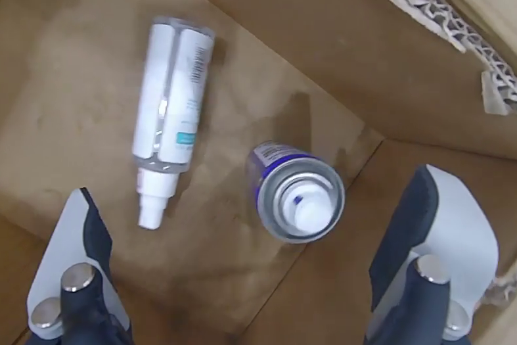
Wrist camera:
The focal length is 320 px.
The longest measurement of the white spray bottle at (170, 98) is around 0.144 meters.
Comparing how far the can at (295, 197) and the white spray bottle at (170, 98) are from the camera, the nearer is the can.
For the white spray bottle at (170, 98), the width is 0.040 meters.
